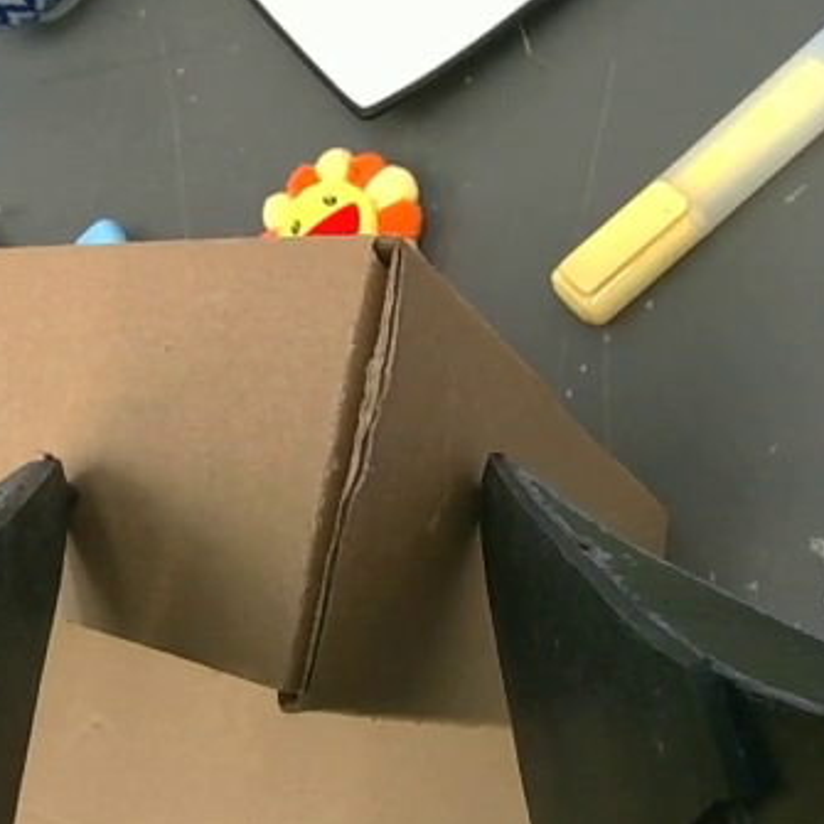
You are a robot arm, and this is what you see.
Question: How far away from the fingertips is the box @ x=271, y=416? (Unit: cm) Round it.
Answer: It's 2 cm.

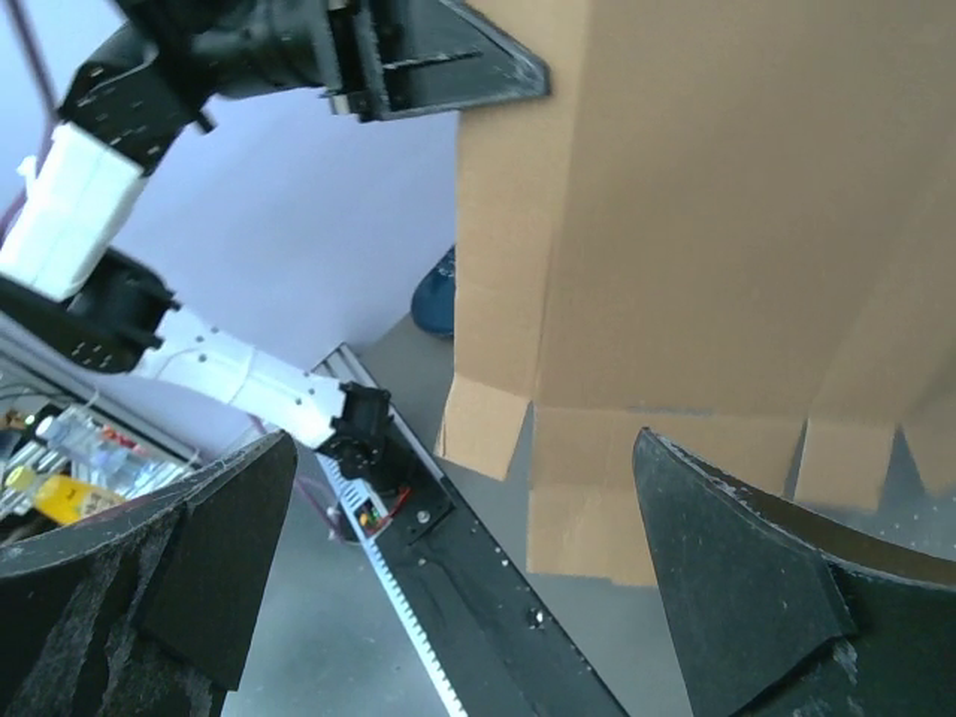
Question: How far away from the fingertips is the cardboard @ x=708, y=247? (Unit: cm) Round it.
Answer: It's 20 cm.

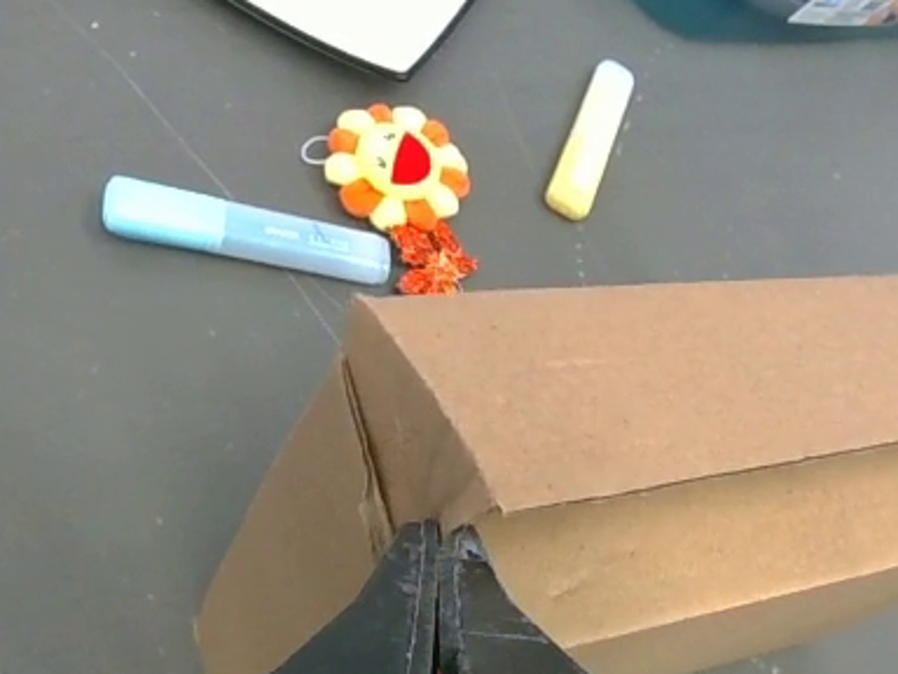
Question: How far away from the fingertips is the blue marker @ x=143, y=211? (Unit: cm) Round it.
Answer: It's 26 cm.

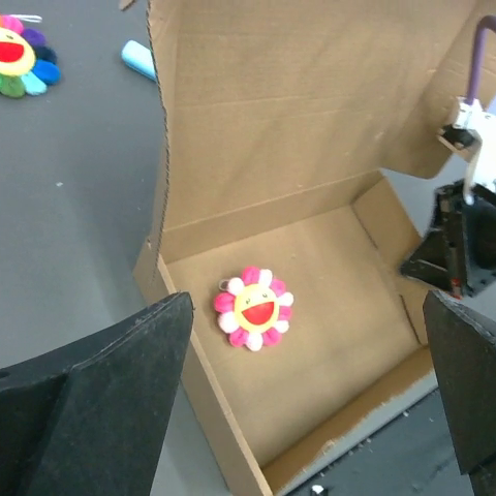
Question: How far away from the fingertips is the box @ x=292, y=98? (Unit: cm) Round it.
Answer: It's 15 cm.

